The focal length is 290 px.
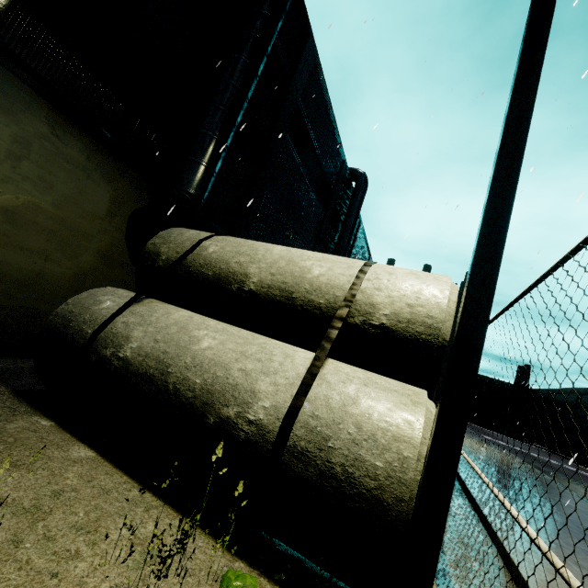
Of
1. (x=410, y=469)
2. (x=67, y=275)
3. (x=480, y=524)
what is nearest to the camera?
(x=410, y=469)

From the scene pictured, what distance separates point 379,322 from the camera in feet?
12.6

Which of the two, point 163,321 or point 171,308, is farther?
point 171,308

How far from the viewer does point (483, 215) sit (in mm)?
2293

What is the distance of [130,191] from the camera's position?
7500 millimetres

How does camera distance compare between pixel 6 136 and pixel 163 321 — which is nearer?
pixel 163 321

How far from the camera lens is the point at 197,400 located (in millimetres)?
3297

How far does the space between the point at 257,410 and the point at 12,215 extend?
20.4 ft

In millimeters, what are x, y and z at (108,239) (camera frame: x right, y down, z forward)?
(-4595, -1357, 7297)

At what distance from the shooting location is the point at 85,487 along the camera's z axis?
115 inches

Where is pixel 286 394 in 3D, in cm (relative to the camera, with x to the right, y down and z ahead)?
(-8, 106, 311)

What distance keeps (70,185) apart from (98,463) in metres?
5.79

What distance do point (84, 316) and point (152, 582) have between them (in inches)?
143

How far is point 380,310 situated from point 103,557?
3.57 meters

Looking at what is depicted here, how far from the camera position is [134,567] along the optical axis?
2.24m

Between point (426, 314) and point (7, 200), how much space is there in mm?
7509

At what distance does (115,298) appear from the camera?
4.85 m

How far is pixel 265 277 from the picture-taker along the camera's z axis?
4672 millimetres

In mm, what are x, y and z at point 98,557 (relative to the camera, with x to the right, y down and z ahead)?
(-1473, 1986, 2219)

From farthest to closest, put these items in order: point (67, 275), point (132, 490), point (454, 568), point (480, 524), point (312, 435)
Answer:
point (67, 275) → point (480, 524) → point (454, 568) → point (132, 490) → point (312, 435)

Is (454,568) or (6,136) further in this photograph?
(6,136)

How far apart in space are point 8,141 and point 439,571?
9.42m

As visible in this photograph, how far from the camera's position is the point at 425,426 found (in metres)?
2.80
